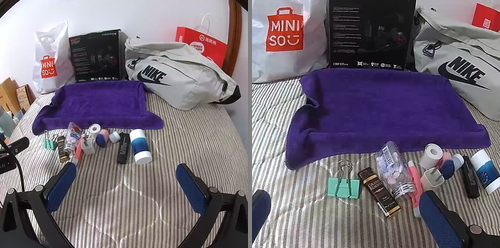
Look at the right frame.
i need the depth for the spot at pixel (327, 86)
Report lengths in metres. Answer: 0.381 m.
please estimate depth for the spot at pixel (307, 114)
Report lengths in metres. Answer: 0.273 m.
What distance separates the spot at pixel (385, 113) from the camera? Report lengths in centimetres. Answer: 34.9 cm.
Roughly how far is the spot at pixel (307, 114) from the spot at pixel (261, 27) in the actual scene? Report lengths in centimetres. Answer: 25.2 cm.
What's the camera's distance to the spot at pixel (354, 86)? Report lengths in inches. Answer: 15.7 in.
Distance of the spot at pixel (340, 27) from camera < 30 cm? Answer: Nope.
